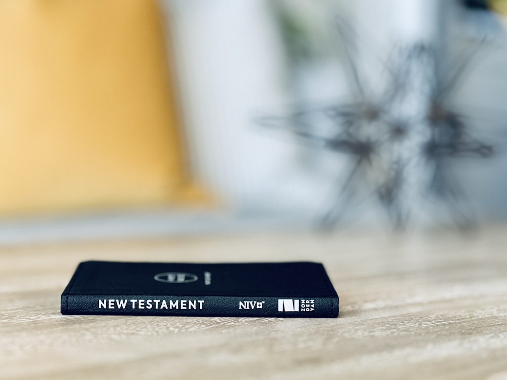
1. At what distance from the camera does the point at (21, 37) appear?
0.650m
2. Calculate the distance from the point at (21, 88) to the book spine located at (201, 306).
0.302m
3. Seen from the camera, which is farther off, the point at (21, 88) or the book spine?
the point at (21, 88)
4. whats closer to the camera the point at (34, 51) or the hardcover book located at (201, 289)
the hardcover book located at (201, 289)
5. Find the real distance, not the image one, between the point at (34, 51) and the hardcover book located at (201, 289).
0.308m
6. Looking at this photo, what's the depth of the point at (232, 299)?
0.431m
